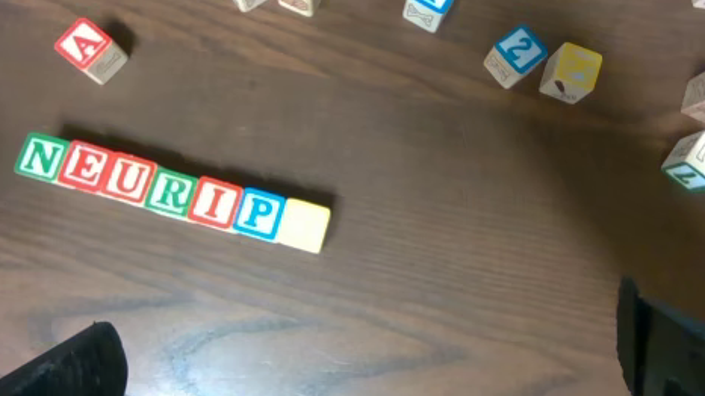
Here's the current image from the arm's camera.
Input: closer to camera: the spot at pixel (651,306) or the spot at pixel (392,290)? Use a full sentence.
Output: Measured from the camera, the closer of the spot at pixel (651,306) and the spot at pixel (392,290) is the spot at pixel (651,306).
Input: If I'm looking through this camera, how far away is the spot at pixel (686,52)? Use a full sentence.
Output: The spot at pixel (686,52) lies at roughly 0.386 meters from the camera.
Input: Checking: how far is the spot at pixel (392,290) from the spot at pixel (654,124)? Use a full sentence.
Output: distance from the spot at pixel (392,290) to the spot at pixel (654,124) is roughly 0.243 meters
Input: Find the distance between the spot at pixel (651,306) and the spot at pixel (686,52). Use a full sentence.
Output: The distance from the spot at pixel (651,306) to the spot at pixel (686,52) is 0.396 meters.
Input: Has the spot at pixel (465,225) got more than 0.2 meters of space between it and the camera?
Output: yes
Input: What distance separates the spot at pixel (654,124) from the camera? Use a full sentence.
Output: From the lens, the spot at pixel (654,124) is about 0.377 meters away.
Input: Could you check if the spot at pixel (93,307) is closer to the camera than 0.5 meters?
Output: yes
